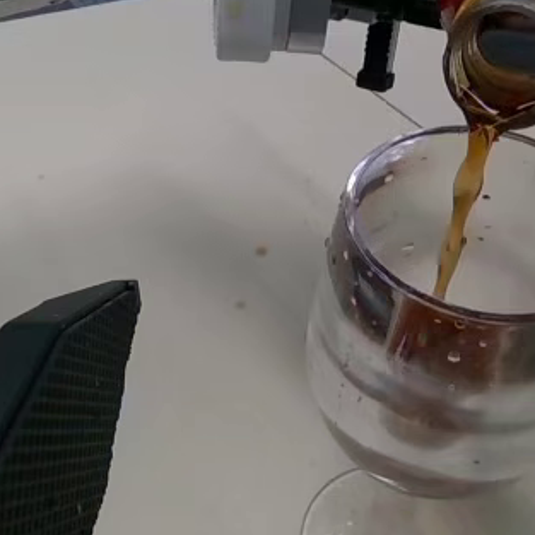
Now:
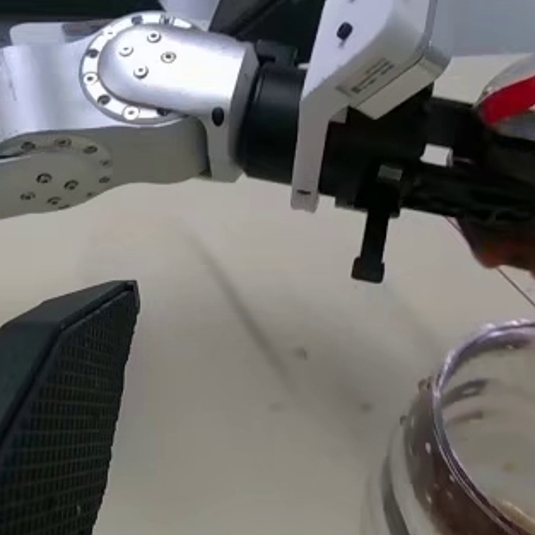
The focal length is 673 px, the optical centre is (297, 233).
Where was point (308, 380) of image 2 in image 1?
[278, 269]
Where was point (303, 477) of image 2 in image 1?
[283, 356]
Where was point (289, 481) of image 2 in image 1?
[270, 361]
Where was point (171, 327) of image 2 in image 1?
[137, 239]
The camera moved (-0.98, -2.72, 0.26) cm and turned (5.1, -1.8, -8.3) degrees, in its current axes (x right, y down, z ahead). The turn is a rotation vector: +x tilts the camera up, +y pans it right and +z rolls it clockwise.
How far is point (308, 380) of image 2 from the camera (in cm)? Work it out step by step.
Match in image 1: (278, 269)
Lens distortion: small
Without the rotation = (278, 269) rotated by (-5.1, 1.8, 8.3) degrees = (290, 328)
Disparity in y = 328 - 380 = -52 px
Pixels from centre = 328 - 233 = 95 px
Depth = (focal length · move down - pixels from centre · move ahead) / disparity = (673 · (-2.72) - 95 · 0.26) / (-52) = (-1830.56 - 24.7) / (-52) = -1855.26 / (-52) = 35.7 cm
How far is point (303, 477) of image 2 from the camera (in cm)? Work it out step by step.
Match in image 1: (283, 356)
Lens distortion: small
Without the rotation = (283, 356) rotated by (-5.1, 1.8, 8.3) degrees = (282, 417)
Disparity in y = 417 - 477 = -60 px
Pixels from centre = 417 - 233 = 184 px
Depth = (focal length · move down - pixels from centre · move ahead) / disparity = (673 · (-2.72) - 184 · 0.26) / (-60) = (-1830.56 - 47.84) / (-60) = -1878.4 / (-60) = 31.3 cm
